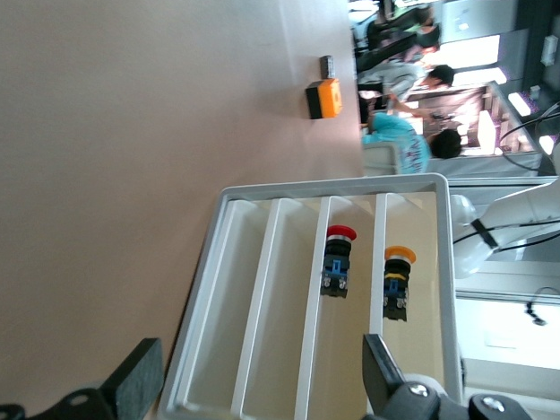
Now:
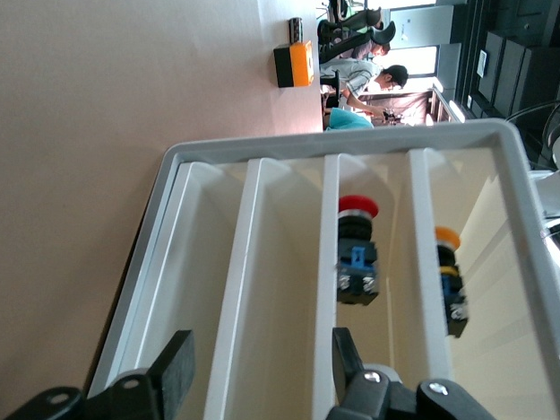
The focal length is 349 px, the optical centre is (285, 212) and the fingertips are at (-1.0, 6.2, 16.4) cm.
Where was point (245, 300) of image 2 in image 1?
[268, 291]
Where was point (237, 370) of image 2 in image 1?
[263, 336]
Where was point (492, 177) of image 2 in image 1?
[435, 212]
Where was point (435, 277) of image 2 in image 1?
[381, 282]
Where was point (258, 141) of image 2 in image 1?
[279, 186]
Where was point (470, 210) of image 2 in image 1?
[430, 233]
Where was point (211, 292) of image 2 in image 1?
[250, 285]
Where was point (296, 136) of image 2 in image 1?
[303, 184]
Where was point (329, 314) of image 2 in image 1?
[314, 303]
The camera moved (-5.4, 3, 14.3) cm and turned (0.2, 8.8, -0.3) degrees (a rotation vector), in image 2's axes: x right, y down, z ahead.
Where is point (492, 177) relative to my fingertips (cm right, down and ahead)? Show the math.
Same point in image 1: (435, 212)
Lens distortion: small
Without the rotation = (435, 212) rotated by (-0.2, -8.8, 0.3) degrees = (375, 214)
Shift in x = 375 - 492 = -117 px
Pixels from centre = 375 - 285 = 90 px
Depth = (focal length * move right - pixels from centre * move ahead) / shift = (349 * (-5.4) - 90 * 14.3) / (-117) = (-1884.6 - 1287) / (-117) = -3171.6 / (-117) = 27.1 cm
Right of the camera: about 16.2 cm
Down from the camera: about -2.8 cm
From the fingertips = (right, down, depth) - fingertips = (16.2, -2.8, 27.1) - (-1.0, 6.2, 16.4) = (17.2, -9.0, 10.7) cm
Between the fingers? no
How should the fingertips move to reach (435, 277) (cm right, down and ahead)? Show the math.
Same point in image 1: (381, 282)
Lens distortion: small
Without the rotation = (381, 282) rotated by (-0.2, -8.8, 0.3) degrees = (325, 282)
Shift in x = 325 - 435 = -110 px
Pixels from centre = 325 - 285 = 40 px
Depth = (focal length * move right - pixels from centre * move ahead) / shift = (349 * (-5.4) - 40 * 14.3) / (-110) = (-1884.6 - 572) / (-110) = -2456.6 / (-110) = 22.3 cm
Right of the camera = (x - centre x) * depth / focal length = (435 - 285) * 22.3 / 349 = 9.6 cm
Down from the camera = (y - centre y) * depth / focal length = (277 - 212) * 22.3 / 349 = 4.2 cm
From the fingertips = (right, down, depth) - fingertips = (9.6, 4.2, 22.3) - (-1.0, 6.2, 16.4) = (10.6, -2.0, 5.9) cm
Between the fingers? no
